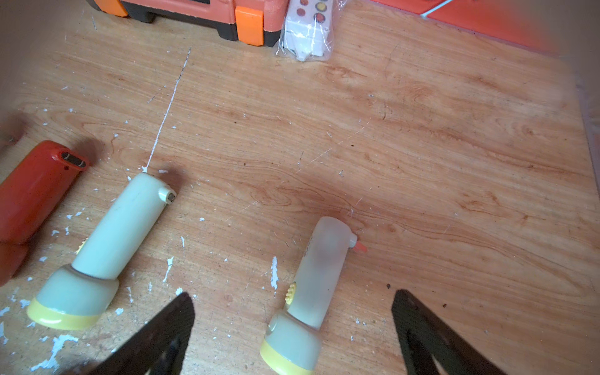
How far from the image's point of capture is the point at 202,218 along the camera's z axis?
223 mm

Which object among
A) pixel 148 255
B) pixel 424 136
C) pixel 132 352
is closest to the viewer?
pixel 132 352

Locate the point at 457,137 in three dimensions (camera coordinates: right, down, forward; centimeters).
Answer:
(22.2, -5.8, 28.4)

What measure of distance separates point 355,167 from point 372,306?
14.1 cm

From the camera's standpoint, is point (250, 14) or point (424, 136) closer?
point (250, 14)

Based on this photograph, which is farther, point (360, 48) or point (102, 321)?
point (360, 48)

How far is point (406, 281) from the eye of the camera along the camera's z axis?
221 mm

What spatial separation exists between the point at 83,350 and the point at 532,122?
58.4 cm

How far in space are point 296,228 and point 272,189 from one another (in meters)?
0.049

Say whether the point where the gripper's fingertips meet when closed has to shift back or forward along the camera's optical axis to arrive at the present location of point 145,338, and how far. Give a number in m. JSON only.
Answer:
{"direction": "back", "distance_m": 0.026}

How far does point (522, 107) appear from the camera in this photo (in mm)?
310

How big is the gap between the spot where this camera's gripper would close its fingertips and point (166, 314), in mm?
52

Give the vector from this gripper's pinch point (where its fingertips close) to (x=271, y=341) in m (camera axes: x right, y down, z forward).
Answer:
(-0.018, 0.065, 0.069)

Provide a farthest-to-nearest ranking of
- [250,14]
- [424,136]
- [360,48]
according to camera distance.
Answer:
[360,48] > [424,136] > [250,14]

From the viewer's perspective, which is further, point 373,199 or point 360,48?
point 360,48

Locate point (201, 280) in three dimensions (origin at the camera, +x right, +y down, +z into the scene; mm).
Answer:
(-91, 89, 206)

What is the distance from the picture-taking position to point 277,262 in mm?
217

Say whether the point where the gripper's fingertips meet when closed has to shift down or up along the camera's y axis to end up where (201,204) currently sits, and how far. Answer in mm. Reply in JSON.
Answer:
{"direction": "up", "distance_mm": 29}

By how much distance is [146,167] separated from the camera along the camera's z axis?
235mm

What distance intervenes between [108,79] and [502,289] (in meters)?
0.517

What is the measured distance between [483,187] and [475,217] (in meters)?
0.042

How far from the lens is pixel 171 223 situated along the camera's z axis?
0.219 meters

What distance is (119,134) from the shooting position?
0.245 m

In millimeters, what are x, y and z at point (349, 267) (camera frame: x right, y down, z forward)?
(59, 83, 221)

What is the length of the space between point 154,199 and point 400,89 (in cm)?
33.3

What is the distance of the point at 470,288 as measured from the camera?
0.224 m

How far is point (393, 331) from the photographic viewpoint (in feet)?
0.676
